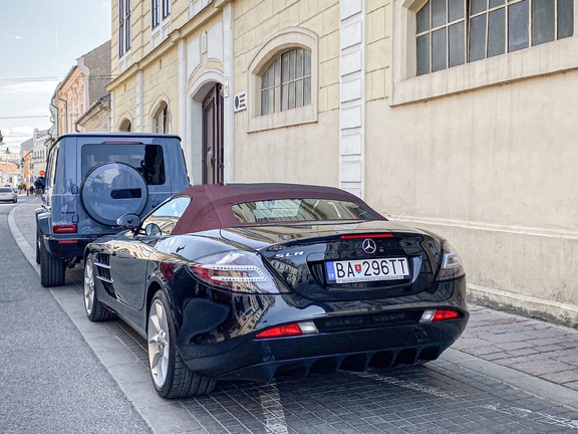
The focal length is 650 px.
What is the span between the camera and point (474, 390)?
4226 mm

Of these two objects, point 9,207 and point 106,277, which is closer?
point 106,277

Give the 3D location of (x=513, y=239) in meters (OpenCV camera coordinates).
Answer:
(2.33, 0.23, 6.73)

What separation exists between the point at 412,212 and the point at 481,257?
151 centimetres

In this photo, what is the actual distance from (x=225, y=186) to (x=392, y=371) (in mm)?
1810

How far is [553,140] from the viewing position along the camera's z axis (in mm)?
6348

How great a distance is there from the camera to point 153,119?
21.8 meters

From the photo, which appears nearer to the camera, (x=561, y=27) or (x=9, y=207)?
(x=561, y=27)

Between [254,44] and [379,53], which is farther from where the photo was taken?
[254,44]

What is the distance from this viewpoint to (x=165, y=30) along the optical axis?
66.2 feet

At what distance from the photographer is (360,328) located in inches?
141

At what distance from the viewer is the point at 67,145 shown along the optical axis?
799 centimetres

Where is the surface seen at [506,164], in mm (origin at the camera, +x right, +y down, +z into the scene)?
(2313, -561, 6909)

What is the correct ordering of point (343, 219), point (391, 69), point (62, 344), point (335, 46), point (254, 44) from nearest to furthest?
point (343, 219) → point (62, 344) → point (391, 69) → point (335, 46) → point (254, 44)

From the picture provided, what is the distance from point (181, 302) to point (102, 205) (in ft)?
14.5

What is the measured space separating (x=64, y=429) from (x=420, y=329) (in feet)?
6.81

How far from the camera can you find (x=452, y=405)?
154 inches

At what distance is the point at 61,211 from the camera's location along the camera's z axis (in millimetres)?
7854

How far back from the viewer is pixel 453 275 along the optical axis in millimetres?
3995

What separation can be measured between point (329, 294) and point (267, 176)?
951 centimetres

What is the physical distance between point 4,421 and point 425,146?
5981 millimetres

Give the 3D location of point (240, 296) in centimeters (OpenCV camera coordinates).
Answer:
(-26, 43, 348)

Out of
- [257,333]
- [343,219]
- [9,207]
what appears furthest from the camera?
[9,207]
